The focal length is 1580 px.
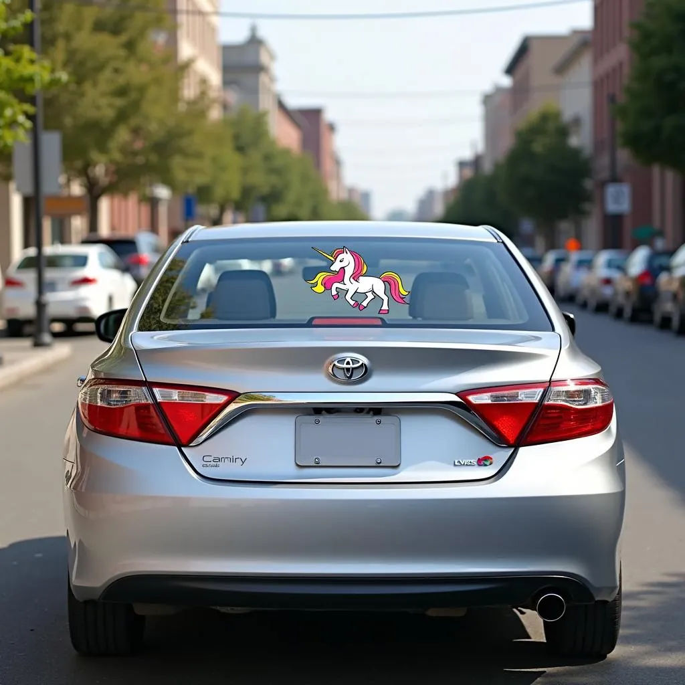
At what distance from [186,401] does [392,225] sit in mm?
1707

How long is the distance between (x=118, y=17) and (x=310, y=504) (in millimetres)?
38824

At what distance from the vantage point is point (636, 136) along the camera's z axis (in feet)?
129

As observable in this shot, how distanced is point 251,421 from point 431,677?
112 cm

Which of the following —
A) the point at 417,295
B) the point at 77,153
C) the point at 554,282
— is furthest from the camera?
the point at 554,282

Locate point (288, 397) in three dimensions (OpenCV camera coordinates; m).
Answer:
(-0.16, 0.16, 4.68)

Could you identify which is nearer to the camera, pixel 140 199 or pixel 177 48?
pixel 140 199

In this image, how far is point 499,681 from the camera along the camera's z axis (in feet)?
16.7

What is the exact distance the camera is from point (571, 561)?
4750mm

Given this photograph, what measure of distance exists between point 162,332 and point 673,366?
1515 centimetres

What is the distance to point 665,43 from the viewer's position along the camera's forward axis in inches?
1522

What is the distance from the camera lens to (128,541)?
4.73m

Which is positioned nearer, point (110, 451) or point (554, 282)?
point (110, 451)

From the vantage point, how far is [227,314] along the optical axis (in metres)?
5.47

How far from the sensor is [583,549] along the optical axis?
4762 mm

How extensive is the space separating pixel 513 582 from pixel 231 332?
1166 mm

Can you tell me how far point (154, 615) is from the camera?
6090mm

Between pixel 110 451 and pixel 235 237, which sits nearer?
pixel 110 451

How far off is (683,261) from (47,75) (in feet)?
38.5

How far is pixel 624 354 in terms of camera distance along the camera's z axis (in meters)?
21.5

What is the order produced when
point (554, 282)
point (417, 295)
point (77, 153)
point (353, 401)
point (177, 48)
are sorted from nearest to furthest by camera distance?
point (353, 401)
point (417, 295)
point (77, 153)
point (554, 282)
point (177, 48)

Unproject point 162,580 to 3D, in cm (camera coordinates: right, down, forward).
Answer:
(-54, 71, 471)

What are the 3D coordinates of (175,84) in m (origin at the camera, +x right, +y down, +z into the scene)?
(-4.72, -7.29, 44.75)
